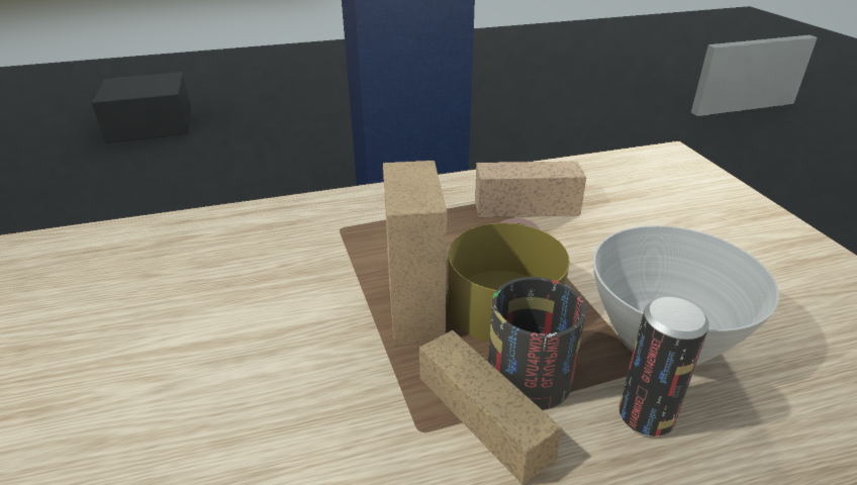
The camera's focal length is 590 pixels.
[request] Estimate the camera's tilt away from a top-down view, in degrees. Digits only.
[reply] 56
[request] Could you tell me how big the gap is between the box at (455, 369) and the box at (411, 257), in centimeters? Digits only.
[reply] 3.0
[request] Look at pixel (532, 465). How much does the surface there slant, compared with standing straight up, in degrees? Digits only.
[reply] 0
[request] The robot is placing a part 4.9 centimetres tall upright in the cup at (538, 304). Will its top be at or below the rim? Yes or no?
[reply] Yes.
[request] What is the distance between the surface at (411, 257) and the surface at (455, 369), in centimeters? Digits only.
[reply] 11.9
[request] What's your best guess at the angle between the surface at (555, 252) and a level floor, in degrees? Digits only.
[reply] 90
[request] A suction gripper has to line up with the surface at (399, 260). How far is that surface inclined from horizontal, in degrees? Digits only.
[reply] 90
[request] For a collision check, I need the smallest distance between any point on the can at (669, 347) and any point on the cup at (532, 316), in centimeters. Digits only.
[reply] 4.9
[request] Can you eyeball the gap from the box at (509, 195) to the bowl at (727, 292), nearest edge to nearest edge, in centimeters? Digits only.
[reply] 17.7
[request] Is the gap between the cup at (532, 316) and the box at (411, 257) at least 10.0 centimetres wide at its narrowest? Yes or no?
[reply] No.
